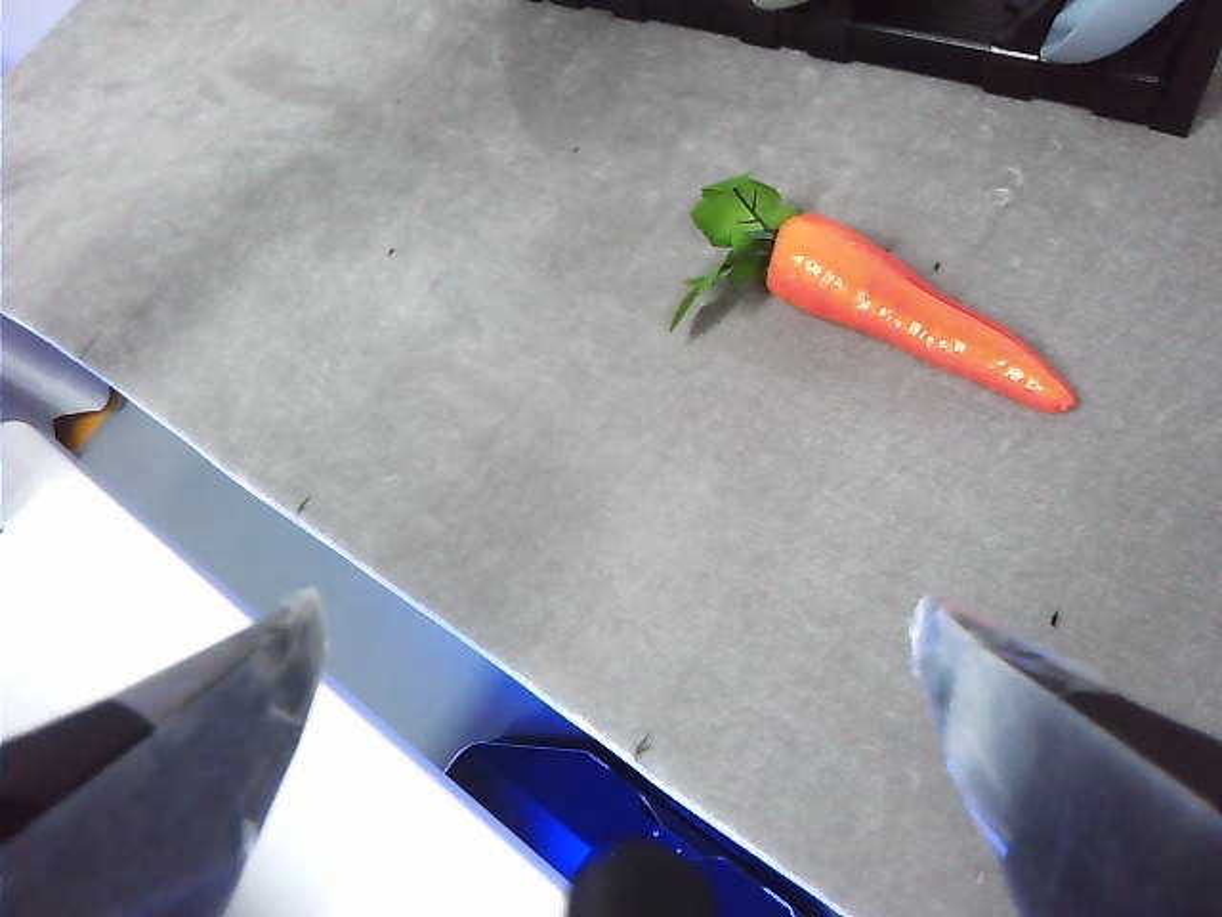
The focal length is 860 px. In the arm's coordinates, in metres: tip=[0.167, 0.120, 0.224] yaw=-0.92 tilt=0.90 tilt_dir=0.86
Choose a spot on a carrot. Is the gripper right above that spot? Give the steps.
Carrot: pixel (907, 316)
Going straight down, the gripper lands at: (770, 803)
Gap right in the image ≈ 0.075 m
Gap up in the image ≈ 0.184 m
Image right, in the arm's axes = (cos(yaw), sin(yaw)) = (cos(-0.92), sin(-0.92)) = (0.606, -0.796)
Image up, in the arm's axes = (-sin(yaw), cos(yaw)) = (0.796, 0.606)
Move = gap right · image right + gap up · image up = 0.075 · (0.606, -0.796) + 0.184 · (0.796, 0.606) = (0.192, 0.052) m
New position = tip + move = (0.167, 0.120) + (0.192, 0.052) = (0.359, 0.172) m
Distance to move = √(0.192² + 0.052²) = 0.199 m
Lined up (within 0.02 m)? 0.199 ≥ 0.02, so no
